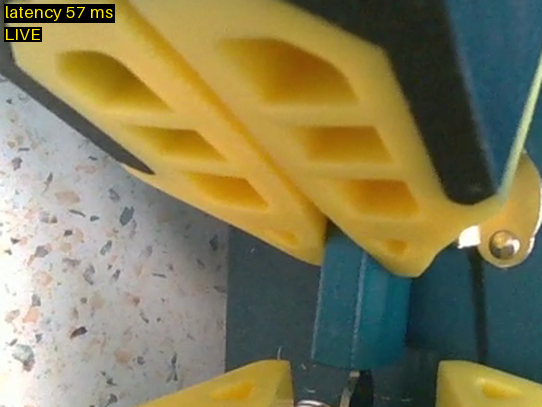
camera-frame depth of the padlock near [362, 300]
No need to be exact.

9 cm

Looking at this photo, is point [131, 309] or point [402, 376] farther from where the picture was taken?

point [131, 309]

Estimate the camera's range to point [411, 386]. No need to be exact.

10 cm

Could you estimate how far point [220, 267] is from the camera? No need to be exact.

17 cm

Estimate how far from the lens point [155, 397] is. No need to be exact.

15 cm

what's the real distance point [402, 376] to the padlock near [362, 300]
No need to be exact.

3 cm

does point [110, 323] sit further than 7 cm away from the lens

yes

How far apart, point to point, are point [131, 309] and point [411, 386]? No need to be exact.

8 cm

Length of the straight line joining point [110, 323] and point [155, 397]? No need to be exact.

2 cm

